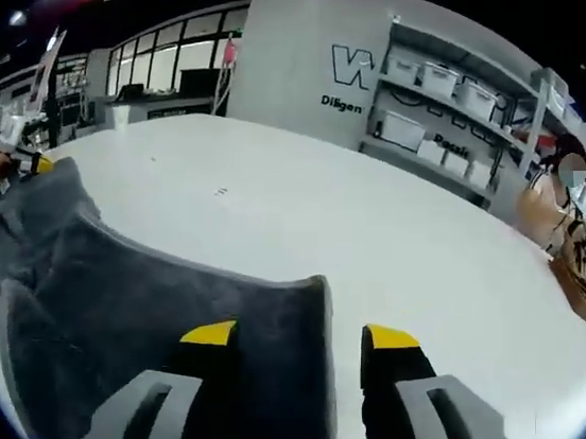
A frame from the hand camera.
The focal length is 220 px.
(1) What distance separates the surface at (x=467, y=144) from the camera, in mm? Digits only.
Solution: 1753
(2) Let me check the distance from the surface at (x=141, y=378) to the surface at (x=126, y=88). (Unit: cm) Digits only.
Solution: 369.8
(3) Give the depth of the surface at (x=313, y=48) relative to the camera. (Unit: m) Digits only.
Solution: 1.981
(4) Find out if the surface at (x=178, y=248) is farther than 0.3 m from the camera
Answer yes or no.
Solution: No.
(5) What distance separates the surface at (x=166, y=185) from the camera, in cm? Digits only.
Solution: 29.8
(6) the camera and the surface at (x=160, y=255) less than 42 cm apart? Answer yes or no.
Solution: Yes.
